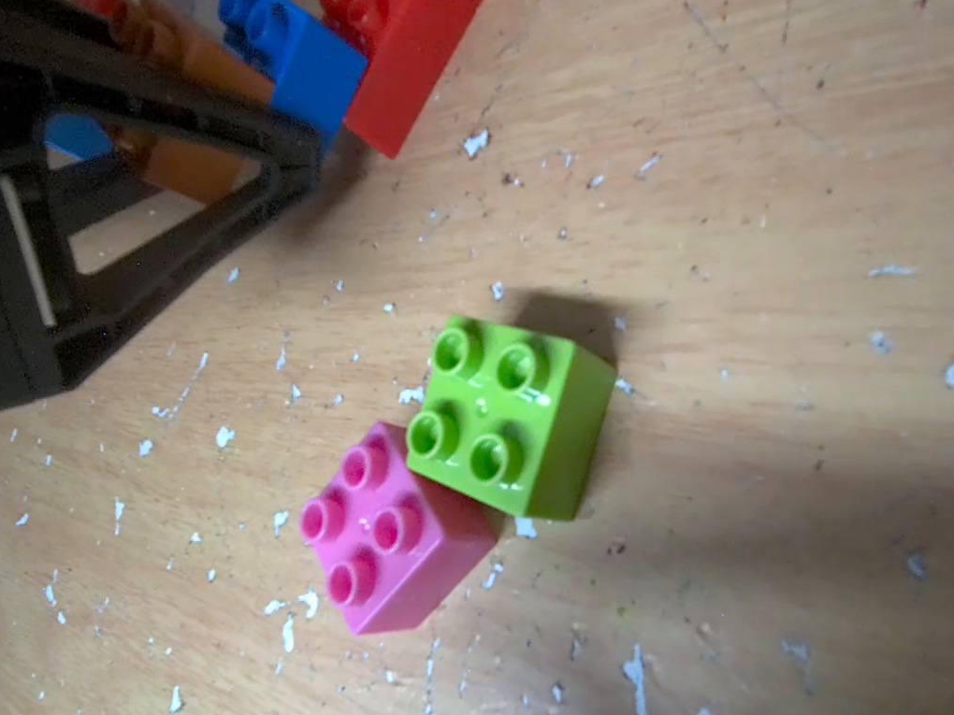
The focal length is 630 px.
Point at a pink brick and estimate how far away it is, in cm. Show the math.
Position in the image: (397, 535)
Endpoints: (330, 484), (445, 595)
Span in the image = sqrt((445 - 330)^2 + (595 - 484)^2) = 160 px
Real span: about 3.5 cm
Depth = focal length * real span / span in the image = 630 * 3.5 / 160 = 13.8 cm
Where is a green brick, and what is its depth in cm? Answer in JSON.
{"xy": [502, 437], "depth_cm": 11.2}
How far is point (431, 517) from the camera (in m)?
0.125
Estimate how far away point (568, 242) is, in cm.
13.8
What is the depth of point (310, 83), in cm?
15.1
